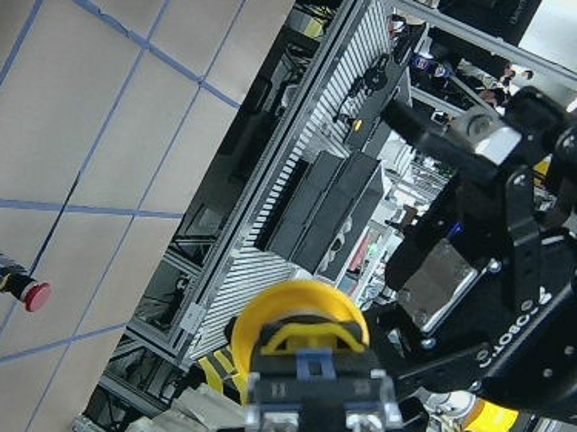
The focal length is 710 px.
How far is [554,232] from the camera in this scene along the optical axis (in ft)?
0.81

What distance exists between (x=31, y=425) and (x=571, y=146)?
118.3 cm

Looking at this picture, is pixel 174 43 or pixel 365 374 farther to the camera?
pixel 174 43

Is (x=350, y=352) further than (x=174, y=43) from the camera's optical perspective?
No

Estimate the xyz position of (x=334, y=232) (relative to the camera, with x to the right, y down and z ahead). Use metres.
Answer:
(0.136, 0.050, 2.112)

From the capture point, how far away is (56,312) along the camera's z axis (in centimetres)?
107.5

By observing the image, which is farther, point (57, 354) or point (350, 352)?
point (57, 354)

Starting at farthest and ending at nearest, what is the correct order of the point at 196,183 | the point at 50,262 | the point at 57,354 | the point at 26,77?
the point at 196,183
the point at 57,354
the point at 50,262
the point at 26,77

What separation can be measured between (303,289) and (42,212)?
2.492 ft

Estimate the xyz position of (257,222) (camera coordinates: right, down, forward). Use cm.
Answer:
(-8.8, 1.7, 202.6)

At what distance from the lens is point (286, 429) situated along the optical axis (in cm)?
13.7

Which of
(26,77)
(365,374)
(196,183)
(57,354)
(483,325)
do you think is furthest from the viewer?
(196,183)

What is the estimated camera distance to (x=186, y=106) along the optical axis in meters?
1.14

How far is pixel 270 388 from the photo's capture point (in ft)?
0.48

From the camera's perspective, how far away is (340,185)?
2.11 meters

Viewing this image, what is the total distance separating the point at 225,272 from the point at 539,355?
1758 millimetres

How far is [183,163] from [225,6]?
29.9 cm

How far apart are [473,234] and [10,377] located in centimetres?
95.0

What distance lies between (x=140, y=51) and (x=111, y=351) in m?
0.70

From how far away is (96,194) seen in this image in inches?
39.41

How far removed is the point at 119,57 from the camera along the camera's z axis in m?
0.87

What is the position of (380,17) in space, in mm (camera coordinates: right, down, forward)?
(277, -597, 2156)

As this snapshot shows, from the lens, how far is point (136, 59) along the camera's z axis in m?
0.91
